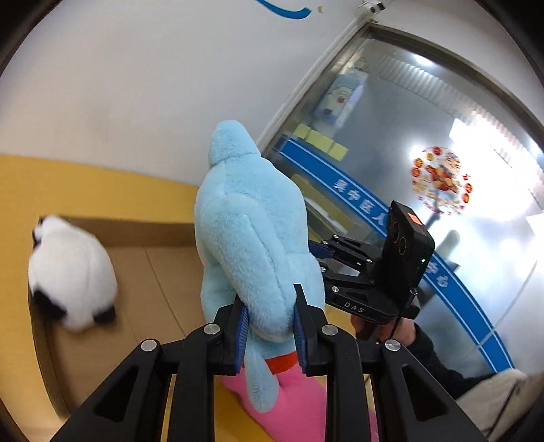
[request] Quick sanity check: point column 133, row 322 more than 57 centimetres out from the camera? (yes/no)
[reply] no
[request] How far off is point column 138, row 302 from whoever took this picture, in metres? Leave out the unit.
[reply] 0.349
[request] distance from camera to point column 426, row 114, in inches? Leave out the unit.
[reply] 26.1
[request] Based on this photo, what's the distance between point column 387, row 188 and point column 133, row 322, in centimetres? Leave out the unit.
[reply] 100.1
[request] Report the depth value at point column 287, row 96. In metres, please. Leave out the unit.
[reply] 0.905
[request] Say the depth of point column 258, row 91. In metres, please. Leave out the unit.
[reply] 0.795
